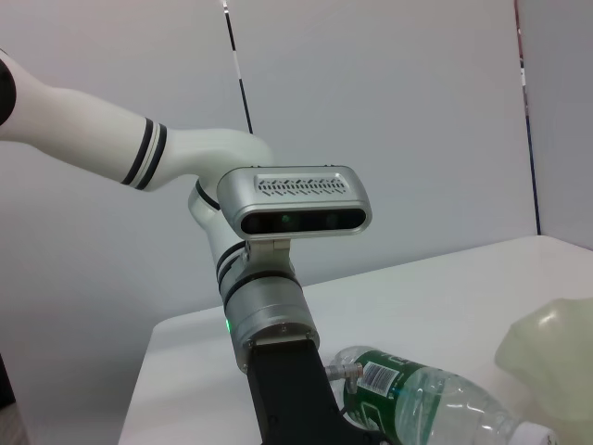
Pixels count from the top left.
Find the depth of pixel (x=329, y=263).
85.6 cm
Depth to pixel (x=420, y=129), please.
82.1 cm
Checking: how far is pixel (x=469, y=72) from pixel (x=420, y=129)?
10.4 cm
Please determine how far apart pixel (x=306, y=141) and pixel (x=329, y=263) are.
18.9 cm
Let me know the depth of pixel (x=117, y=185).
79.2 cm
